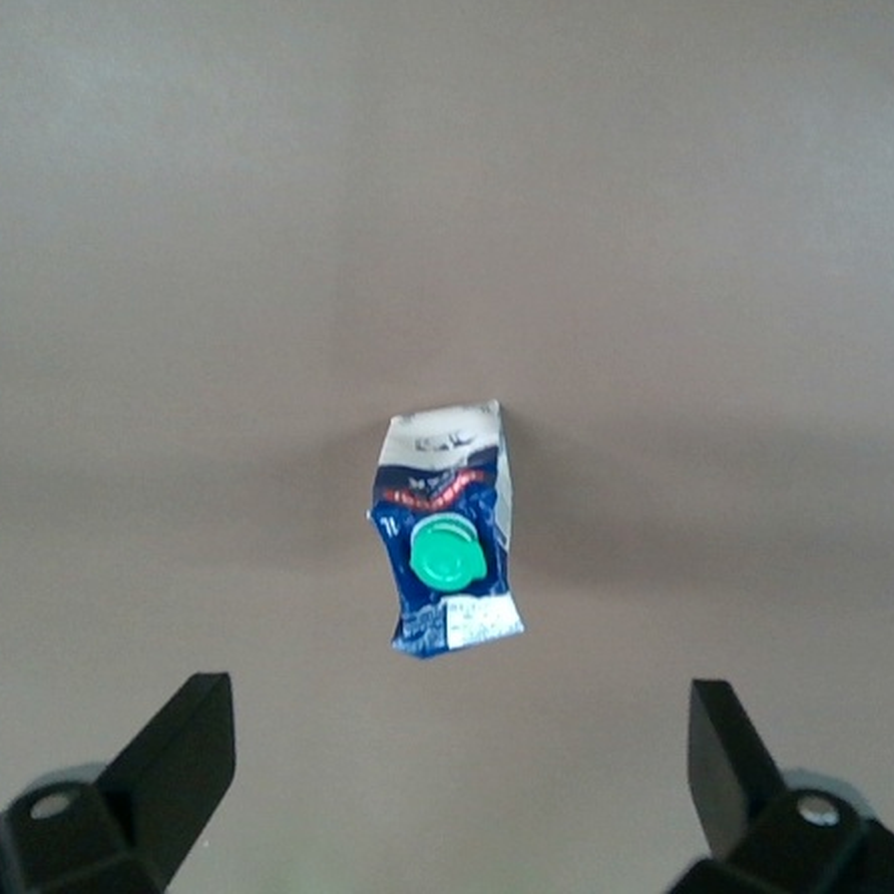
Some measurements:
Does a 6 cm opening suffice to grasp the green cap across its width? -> Yes
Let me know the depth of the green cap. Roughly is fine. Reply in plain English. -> The distance from the camera to the green cap comes out to 35 cm.
